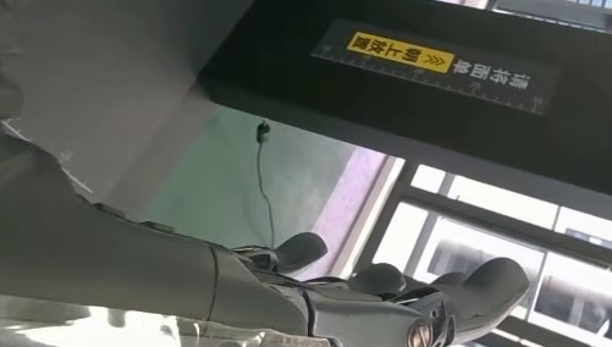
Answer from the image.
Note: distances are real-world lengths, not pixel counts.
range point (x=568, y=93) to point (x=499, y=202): 260.9cm
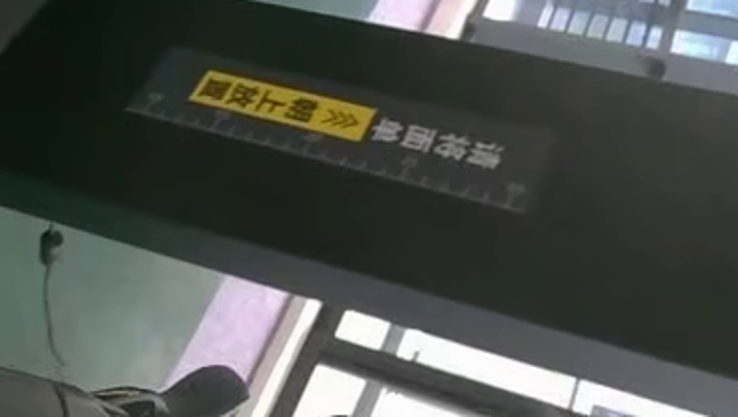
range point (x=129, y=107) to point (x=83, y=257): 20.7cm
